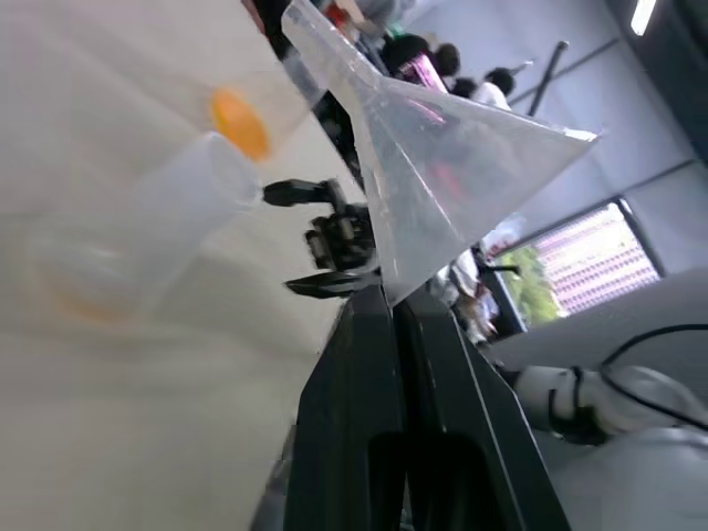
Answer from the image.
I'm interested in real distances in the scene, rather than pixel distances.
What is the distance between the spot at (571, 139) and the spot at (331, 345), measured point to point? 7.0 cm
Who is nearer to the camera, the spot at (351, 300) or the spot at (333, 272)? The spot at (351, 300)
Range to the spot at (330, 184)? 37.6 cm
For this image, determine the depth of the spot at (571, 139). 9.4 cm
Depth of the spot at (519, 365) from the viewer? 48.2 cm
If I drew a straight line from the spot at (519, 365) to the spot at (341, 239), how long would it be? 26.6 cm
